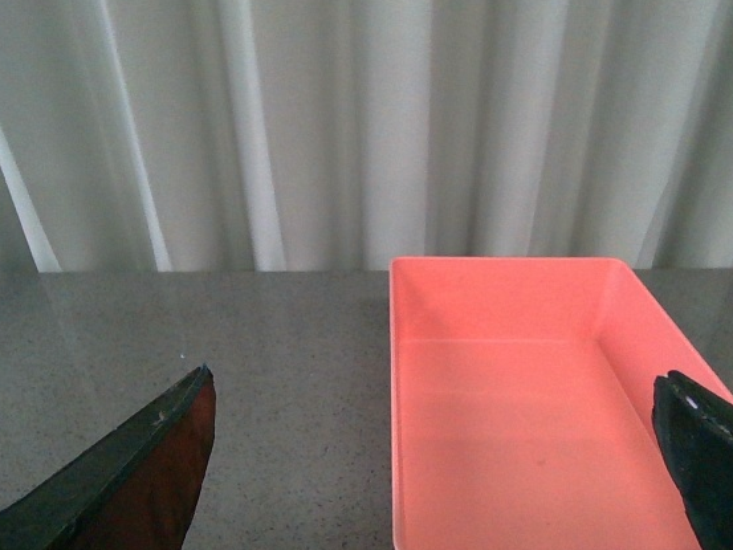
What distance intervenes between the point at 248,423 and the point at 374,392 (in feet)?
0.41

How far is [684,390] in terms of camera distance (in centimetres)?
8.9

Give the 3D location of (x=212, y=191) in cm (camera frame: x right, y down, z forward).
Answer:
(-21.1, -11.5, 72.9)

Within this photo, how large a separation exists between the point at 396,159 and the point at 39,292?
50.1 cm

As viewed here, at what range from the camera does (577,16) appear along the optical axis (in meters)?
0.56

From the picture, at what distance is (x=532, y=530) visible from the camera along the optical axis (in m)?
0.39

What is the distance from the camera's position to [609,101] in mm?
628

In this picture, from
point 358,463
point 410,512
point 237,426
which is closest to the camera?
point 410,512

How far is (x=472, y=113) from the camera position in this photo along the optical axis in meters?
0.64

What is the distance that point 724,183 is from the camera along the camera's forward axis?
662 mm

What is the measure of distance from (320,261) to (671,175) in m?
0.47

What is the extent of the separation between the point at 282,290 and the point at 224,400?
20.6 centimetres

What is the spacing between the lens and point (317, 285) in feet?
2.34

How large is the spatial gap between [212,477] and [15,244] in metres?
0.53

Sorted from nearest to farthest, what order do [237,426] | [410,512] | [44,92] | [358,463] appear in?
[410,512] < [358,463] < [237,426] < [44,92]

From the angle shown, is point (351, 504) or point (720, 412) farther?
point (351, 504)

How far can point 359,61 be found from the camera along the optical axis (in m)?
0.61

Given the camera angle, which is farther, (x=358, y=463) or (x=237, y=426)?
(x=237, y=426)

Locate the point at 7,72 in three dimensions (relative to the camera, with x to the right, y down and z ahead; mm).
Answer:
(-416, -235, 614)

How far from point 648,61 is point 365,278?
0.43 m

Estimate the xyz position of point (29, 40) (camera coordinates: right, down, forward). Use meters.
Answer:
(-0.388, -0.271, 0.611)

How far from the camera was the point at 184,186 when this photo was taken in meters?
0.70

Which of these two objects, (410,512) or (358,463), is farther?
(358,463)
